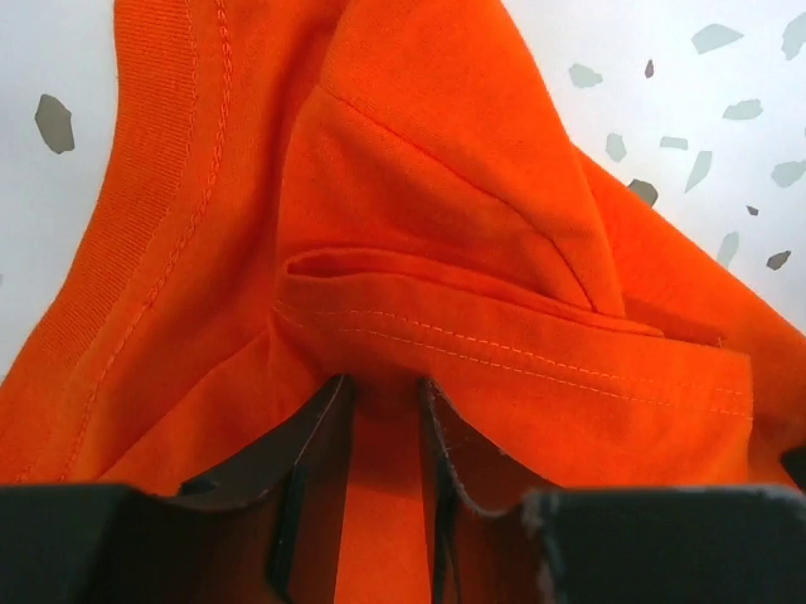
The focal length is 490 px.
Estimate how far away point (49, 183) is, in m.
0.13
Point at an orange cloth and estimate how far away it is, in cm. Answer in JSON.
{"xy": [348, 185], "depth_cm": 12.1}
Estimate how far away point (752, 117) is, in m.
0.17
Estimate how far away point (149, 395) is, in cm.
13.3
